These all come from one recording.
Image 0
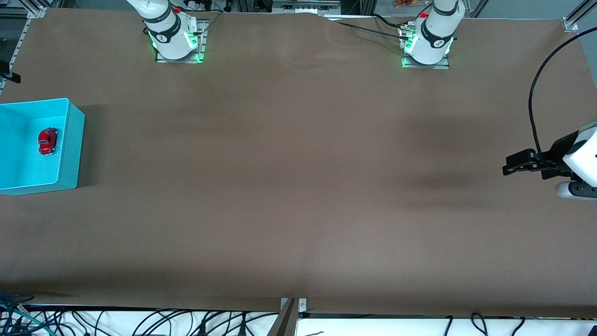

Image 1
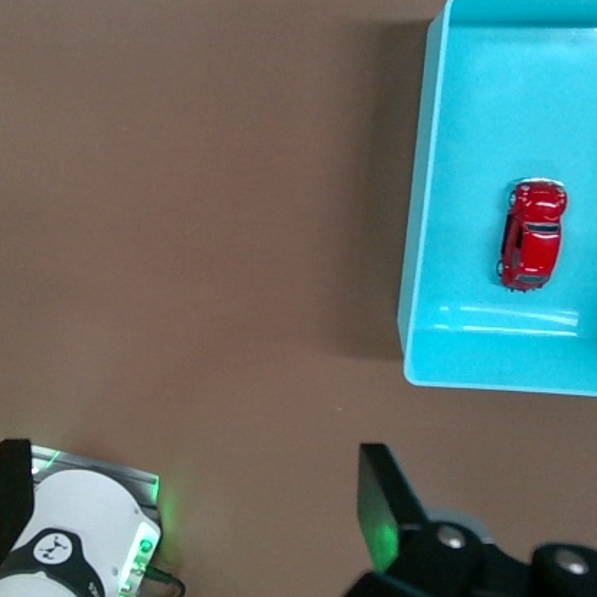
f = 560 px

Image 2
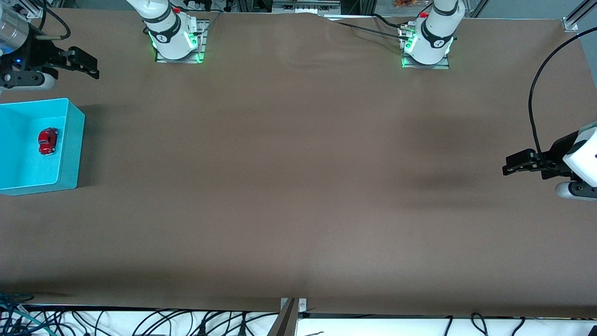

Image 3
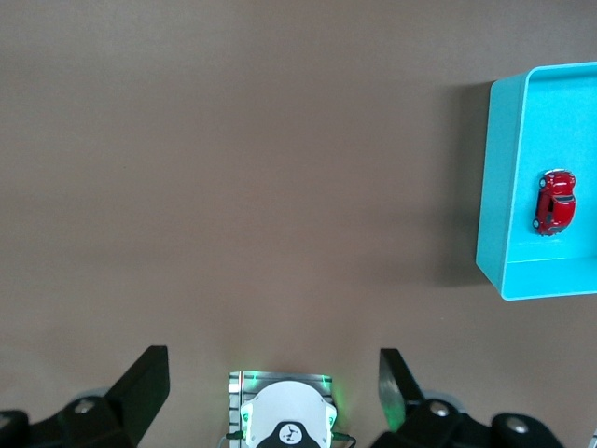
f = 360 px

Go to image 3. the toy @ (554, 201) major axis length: 103 mm
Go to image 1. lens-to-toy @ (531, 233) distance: 503 mm
